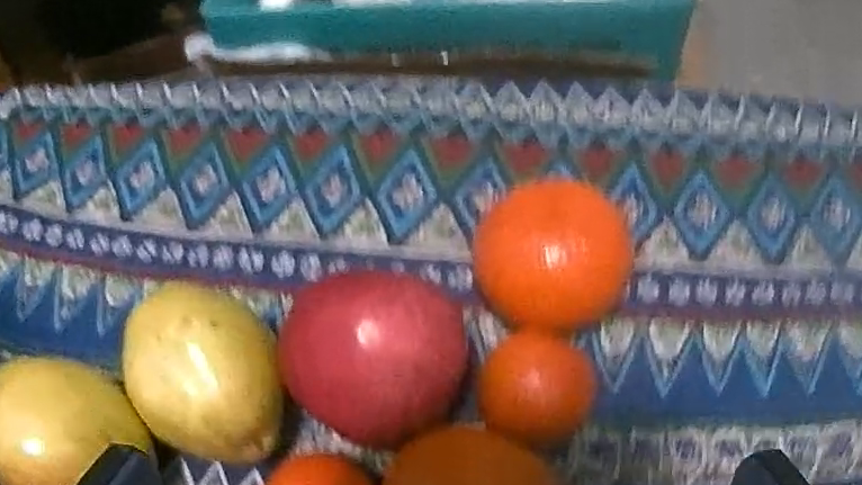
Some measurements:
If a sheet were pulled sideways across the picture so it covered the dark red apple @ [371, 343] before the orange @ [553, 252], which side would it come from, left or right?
left
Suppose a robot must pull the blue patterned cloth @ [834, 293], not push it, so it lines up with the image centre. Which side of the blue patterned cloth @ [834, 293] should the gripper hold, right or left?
left
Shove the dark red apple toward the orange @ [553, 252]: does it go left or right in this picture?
right
